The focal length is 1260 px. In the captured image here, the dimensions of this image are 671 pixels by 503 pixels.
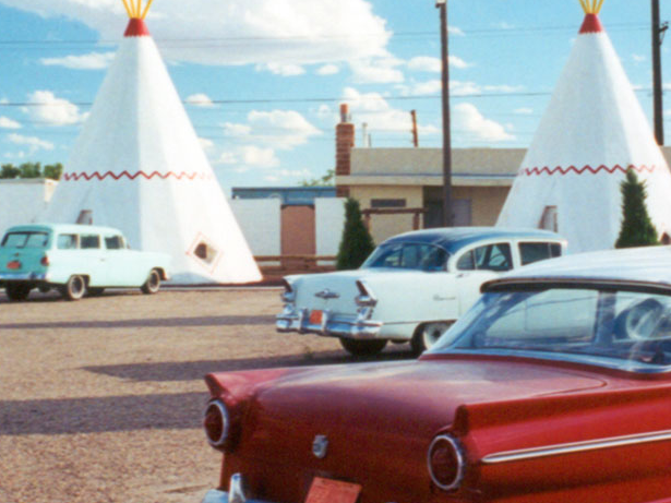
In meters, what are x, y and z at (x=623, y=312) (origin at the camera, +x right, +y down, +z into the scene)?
(0.97, 0.21, 4.19)

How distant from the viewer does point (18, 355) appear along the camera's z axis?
13547 millimetres

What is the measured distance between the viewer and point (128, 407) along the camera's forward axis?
9.58 meters

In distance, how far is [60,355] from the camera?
13469 mm

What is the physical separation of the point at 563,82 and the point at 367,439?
71.4ft

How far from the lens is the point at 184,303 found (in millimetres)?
21291

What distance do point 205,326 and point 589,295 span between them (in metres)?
12.6

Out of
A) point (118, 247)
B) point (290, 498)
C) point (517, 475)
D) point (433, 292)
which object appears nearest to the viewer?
point (517, 475)

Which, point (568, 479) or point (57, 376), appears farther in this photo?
point (57, 376)

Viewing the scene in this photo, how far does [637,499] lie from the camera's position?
365cm

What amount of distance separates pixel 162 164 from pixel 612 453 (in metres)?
24.5

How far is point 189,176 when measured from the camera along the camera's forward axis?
2784cm

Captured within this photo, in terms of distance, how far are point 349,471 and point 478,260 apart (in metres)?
8.25

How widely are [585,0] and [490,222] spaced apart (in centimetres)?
1092

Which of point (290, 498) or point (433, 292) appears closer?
point (290, 498)

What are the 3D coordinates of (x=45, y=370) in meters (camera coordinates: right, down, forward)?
(-2.56, 1.05, 12.10)

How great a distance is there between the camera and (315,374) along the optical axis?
4.38 metres

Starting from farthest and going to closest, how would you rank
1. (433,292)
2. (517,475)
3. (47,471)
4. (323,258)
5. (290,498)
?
(323,258) → (433,292) → (47,471) → (290,498) → (517,475)

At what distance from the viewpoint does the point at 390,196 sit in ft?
119

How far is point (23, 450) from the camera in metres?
8.03

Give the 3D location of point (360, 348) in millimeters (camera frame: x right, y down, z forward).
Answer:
(275, 958, 12763)

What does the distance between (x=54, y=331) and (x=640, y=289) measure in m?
13.1

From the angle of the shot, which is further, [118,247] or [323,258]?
[323,258]
